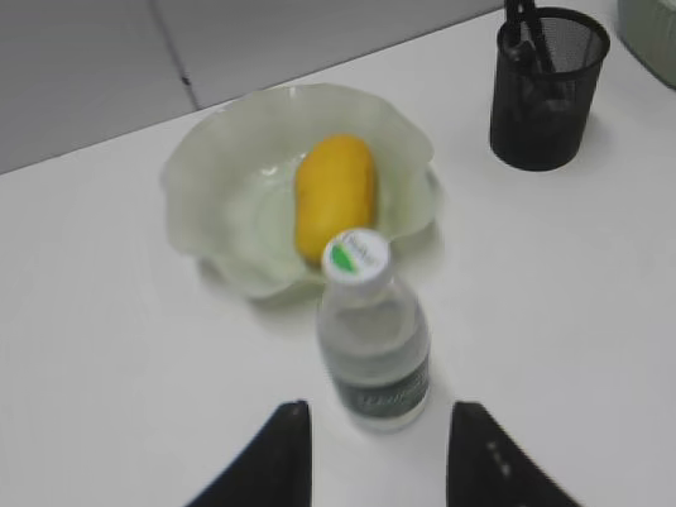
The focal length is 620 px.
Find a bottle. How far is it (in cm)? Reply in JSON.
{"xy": [370, 328], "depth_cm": 30.7}
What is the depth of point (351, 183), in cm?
46.1
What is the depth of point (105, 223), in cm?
53.0
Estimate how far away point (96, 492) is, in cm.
40.2
